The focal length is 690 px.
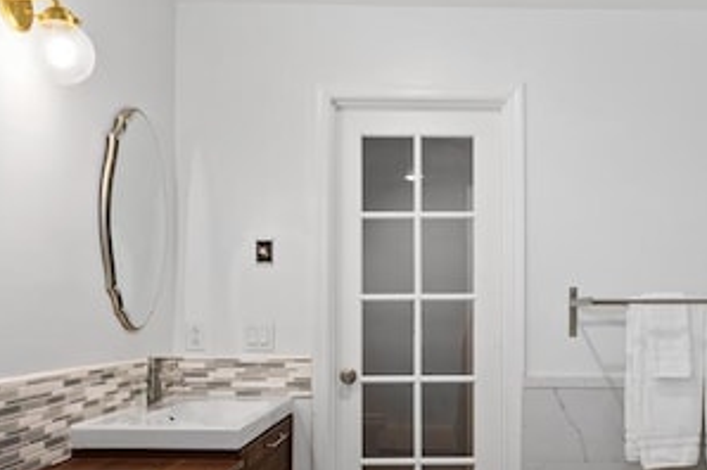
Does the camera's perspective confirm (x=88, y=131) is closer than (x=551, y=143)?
Yes

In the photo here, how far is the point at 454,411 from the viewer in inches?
112

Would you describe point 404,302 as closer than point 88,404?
No

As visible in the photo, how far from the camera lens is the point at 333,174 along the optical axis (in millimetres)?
2927

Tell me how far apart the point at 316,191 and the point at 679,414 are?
66.1 inches

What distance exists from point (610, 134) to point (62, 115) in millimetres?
2015

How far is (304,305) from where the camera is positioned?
112 inches

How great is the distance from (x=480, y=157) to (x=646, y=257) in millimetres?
814

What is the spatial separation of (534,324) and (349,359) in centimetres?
79

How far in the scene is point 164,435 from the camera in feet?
6.52

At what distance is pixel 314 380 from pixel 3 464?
1.28 metres

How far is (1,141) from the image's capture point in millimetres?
1831

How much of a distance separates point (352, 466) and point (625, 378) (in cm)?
119

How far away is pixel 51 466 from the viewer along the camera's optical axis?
1.88m

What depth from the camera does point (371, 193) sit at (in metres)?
2.98

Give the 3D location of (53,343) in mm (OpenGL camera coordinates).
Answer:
(-814, -310, -1978)

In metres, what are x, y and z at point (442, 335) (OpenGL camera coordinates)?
(0.39, -0.44, -2.89)

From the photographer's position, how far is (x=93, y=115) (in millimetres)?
2322

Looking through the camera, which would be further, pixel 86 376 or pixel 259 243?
pixel 259 243

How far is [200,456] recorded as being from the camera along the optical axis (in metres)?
1.99

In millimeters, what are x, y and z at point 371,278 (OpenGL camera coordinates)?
(89, -199, -2945)
